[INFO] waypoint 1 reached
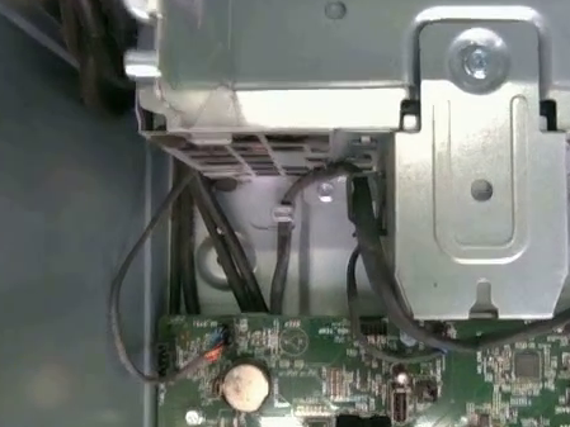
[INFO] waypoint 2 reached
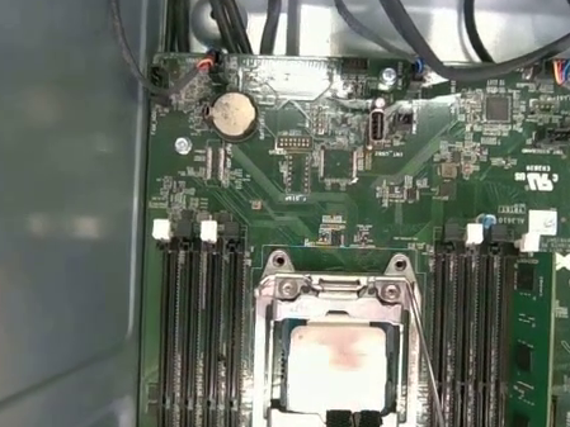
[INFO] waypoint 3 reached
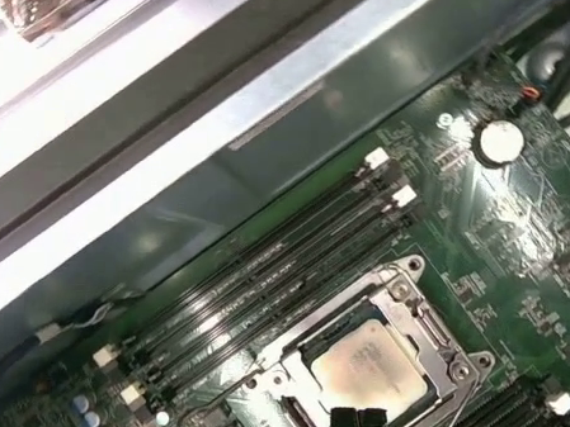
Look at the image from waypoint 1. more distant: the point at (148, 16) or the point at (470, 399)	the point at (470, 399)
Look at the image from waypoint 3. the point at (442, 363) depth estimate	22.0cm
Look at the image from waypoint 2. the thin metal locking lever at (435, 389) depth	21.9cm
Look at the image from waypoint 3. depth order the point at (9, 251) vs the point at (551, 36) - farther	the point at (551, 36)
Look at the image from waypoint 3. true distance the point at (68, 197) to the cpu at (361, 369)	16.6cm
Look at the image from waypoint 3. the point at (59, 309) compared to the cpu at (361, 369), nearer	the point at (59, 309)
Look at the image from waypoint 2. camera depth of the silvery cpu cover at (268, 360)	22.7cm
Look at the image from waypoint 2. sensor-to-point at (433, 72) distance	23.4cm
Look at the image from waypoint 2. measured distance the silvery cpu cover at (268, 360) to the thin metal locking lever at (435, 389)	7.6cm
